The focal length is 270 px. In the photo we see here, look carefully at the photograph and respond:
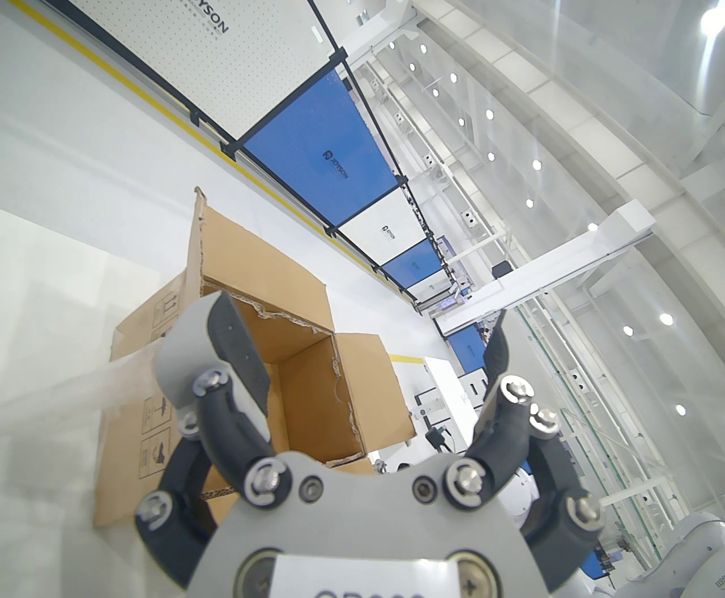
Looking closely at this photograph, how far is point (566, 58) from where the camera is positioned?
14.844ft

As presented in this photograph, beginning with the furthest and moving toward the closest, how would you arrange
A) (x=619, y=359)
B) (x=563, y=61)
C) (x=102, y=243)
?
1. (x=619, y=359)
2. (x=563, y=61)
3. (x=102, y=243)

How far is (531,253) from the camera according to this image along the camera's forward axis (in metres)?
6.547

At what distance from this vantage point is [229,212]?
1784 mm

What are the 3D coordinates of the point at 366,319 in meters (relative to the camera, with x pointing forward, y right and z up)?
(3.094, -0.003, -0.228)

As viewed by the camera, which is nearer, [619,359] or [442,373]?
[442,373]

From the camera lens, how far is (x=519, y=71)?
17.092ft

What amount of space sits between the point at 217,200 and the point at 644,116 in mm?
6502

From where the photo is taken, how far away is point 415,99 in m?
7.177

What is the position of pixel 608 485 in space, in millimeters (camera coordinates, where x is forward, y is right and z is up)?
(5637, 5506, -4242)

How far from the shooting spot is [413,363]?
381.5cm

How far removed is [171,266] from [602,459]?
8.711 metres

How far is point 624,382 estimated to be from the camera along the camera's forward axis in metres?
5.778

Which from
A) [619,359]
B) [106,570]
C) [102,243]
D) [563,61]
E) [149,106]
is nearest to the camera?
[106,570]

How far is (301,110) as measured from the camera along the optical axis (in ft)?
6.759

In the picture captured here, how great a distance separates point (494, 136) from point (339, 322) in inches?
256.82

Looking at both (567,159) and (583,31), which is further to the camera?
(567,159)

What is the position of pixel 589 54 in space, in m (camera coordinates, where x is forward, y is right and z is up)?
(4.132, 3.832, 4.234)

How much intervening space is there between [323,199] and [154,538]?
3053 mm

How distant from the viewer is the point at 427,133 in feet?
23.423

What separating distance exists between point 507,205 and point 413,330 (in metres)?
4.614

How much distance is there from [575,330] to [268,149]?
7550mm
